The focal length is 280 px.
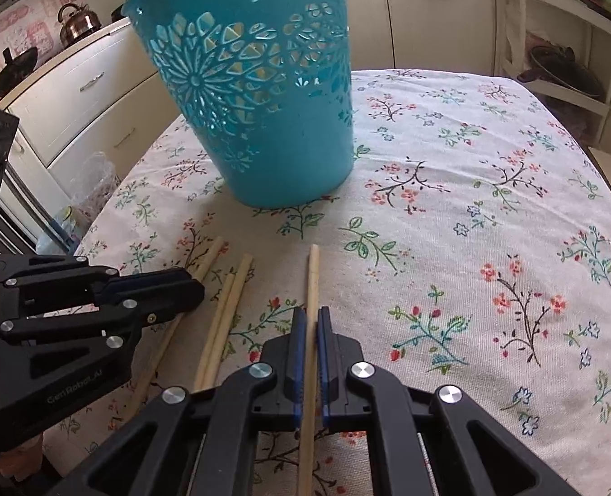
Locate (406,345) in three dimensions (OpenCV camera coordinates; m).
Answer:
(0.045, 0.043, 0.113)

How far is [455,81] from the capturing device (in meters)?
0.26

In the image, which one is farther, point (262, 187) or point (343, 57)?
point (262, 187)

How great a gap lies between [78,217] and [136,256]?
2.846ft

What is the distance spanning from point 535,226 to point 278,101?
167 millimetres

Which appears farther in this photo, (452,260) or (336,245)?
(336,245)

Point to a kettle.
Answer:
(80, 22)

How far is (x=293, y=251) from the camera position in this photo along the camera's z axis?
0.16 m

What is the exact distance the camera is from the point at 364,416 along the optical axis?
6.4 cm

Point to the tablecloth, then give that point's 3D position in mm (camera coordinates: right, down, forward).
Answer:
(493,217), at (115, -19, 141)

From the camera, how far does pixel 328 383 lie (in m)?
0.07

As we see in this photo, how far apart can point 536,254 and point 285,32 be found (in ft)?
0.57

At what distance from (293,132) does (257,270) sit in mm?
80

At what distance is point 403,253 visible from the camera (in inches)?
5.62

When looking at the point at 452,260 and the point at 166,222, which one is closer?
the point at 452,260

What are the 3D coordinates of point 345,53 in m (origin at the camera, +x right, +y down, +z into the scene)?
(0.022, -0.109, 0.127)

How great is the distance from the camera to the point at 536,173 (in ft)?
0.50

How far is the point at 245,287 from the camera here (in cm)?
15.3

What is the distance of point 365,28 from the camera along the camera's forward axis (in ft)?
2.39
